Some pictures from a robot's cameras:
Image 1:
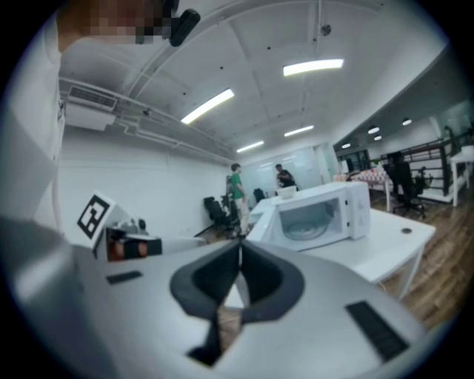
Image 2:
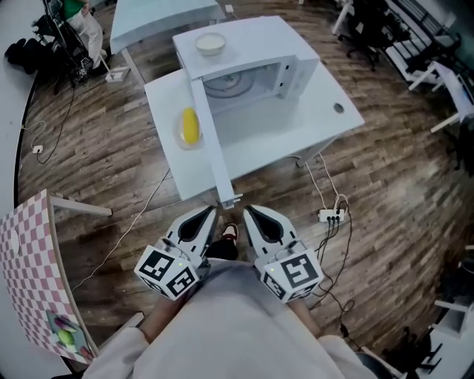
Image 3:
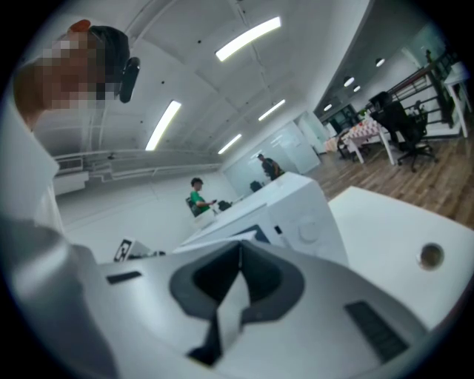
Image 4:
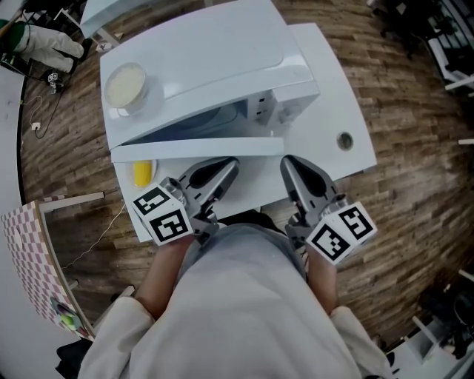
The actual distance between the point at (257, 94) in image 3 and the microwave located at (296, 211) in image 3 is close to 5.06m.
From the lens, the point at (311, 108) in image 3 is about 3.79m away.
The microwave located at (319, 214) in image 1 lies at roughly 0.61m from the camera.
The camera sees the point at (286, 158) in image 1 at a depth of 5.10m.
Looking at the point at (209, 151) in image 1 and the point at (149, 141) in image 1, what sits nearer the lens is the point at (149, 141) in image 1.
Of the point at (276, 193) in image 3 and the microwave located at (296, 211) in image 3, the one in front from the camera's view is the microwave located at (296, 211) in image 3.
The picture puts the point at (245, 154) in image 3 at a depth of 5.30m.
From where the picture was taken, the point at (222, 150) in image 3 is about 4.59m away.
